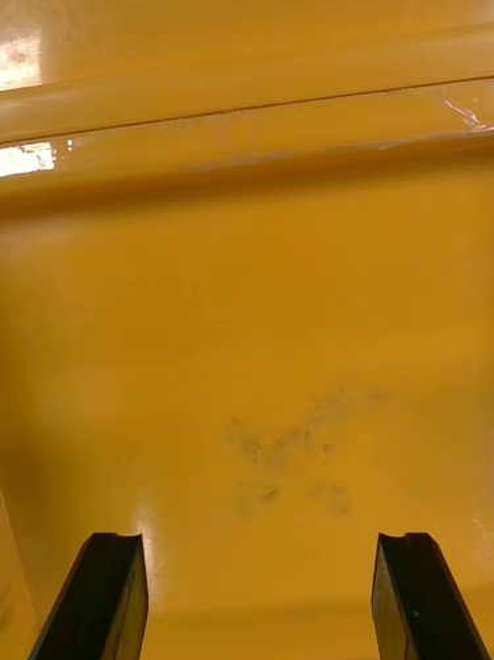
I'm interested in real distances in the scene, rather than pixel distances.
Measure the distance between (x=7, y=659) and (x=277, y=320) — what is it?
21.9 centimetres

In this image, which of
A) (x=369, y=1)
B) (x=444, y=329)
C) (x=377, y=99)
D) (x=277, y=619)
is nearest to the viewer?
(x=377, y=99)

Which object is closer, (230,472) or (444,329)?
(444,329)

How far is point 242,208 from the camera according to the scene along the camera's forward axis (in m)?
0.225

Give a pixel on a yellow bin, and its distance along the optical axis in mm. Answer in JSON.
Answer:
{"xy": [288, 337], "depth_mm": 242}

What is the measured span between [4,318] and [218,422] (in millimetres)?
113

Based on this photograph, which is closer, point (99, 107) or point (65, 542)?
point (99, 107)

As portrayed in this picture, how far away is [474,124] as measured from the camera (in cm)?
15.3

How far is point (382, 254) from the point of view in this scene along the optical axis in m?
0.229

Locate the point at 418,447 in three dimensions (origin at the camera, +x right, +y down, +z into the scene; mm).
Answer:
(84, 57, 255)

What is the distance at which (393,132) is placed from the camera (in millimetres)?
154

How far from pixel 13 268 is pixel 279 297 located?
123mm

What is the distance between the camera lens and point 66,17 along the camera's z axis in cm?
20.7

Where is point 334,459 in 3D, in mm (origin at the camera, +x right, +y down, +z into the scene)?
(43, 63, 259)

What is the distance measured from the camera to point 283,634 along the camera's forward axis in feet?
0.954

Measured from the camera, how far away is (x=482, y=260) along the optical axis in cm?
22.7

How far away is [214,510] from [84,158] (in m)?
0.185

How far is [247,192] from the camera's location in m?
0.223
